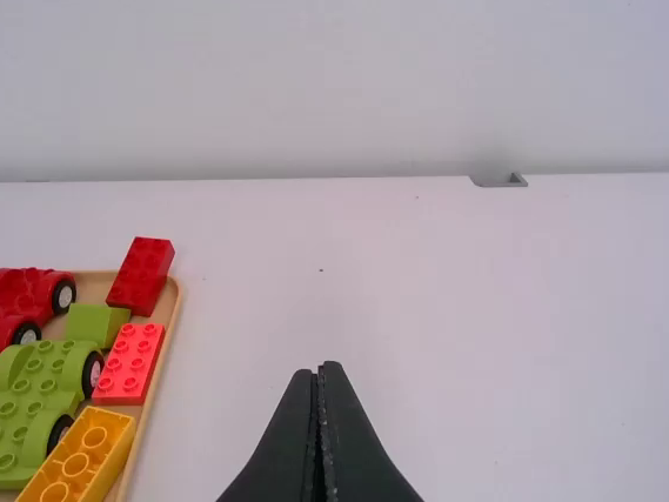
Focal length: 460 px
Question: How far must you still advance to be level with the orange brick at (80, 460) (millimeters)? No need to be exact. Digits only.
Answer: 92

Question: In the wrist camera image, what side-to-side and up-down translation aligns the tool tip with the orange brick at (80, 460) (millimeters)? No need to be exact. Digits only. Positive means left and up.
Answer: (125, -146)

